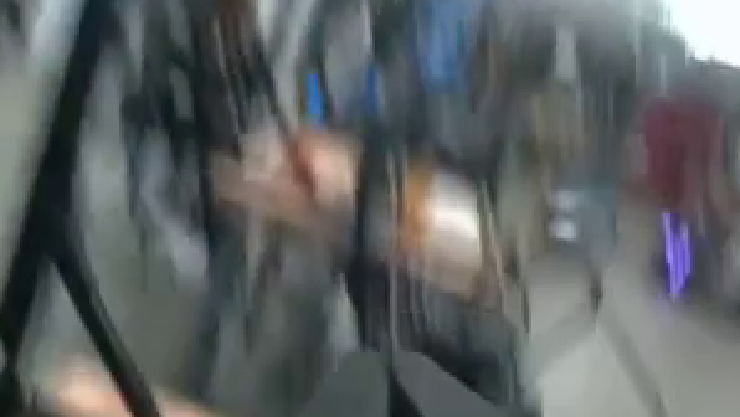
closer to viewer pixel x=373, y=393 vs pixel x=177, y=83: Pixel x=373, y=393
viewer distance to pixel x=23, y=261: 716 mm
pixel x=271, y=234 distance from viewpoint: 2109 mm
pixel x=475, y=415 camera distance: 81 mm
